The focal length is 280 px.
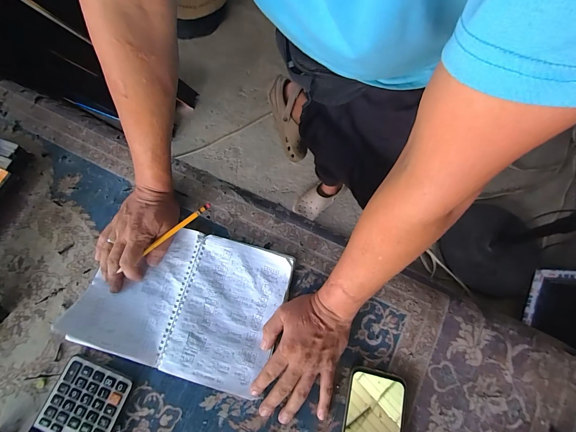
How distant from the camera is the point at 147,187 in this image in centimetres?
43.7

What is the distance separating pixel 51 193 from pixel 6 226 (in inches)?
3.26

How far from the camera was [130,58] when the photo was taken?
28.7cm

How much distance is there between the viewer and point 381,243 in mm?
258

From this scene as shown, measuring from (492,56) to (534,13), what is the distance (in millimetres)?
20

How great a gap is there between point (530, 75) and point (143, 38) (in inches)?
12.57

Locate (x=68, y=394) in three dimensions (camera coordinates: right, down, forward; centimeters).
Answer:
(-29.6, 24.1, 38.2)

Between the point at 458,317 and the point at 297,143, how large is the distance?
70.7 centimetres

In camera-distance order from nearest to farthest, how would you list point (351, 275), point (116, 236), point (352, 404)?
point (351, 275)
point (352, 404)
point (116, 236)

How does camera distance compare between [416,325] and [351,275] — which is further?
[416,325]

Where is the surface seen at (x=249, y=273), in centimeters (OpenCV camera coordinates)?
(-5.9, 8.8, 43.1)

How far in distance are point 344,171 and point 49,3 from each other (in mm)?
876

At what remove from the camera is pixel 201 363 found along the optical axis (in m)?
0.392

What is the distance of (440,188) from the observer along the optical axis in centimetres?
19.2

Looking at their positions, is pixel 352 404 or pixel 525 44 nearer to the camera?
pixel 525 44

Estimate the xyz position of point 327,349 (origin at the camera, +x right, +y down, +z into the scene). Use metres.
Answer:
(0.052, 0.178, 0.375)

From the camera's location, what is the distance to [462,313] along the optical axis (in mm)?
409

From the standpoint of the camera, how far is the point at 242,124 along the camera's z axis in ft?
4.645

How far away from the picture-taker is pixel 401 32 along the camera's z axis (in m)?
0.254

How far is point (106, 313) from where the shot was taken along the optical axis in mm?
414

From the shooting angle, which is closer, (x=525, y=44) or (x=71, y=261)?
(x=525, y=44)

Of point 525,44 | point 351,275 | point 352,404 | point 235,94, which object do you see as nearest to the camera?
point 525,44

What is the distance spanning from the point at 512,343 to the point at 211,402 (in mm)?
425
